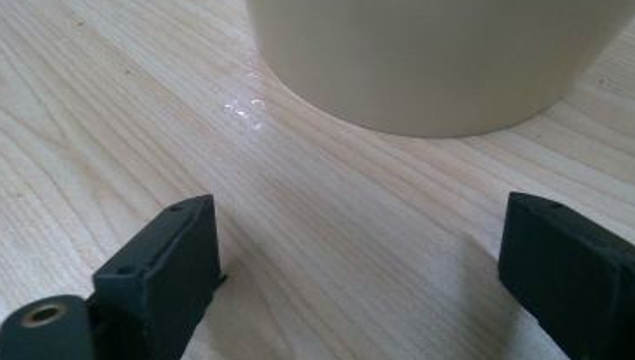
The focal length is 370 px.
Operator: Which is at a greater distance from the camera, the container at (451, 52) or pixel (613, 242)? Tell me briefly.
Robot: Looks like the container at (451, 52).
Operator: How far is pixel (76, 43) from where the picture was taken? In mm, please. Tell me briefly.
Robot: 150 mm from the camera.
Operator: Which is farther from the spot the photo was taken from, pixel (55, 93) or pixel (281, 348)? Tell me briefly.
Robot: My answer is pixel (55, 93).
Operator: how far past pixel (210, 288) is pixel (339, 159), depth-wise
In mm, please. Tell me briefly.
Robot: Pixel (339, 159) is farther by 36 mm.
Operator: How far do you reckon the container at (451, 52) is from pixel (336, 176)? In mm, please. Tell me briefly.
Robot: Around 48 mm, point to point.
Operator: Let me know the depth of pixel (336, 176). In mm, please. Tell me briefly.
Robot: About 117 mm.
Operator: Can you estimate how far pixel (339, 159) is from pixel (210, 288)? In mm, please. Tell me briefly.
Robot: Close to 57 mm.
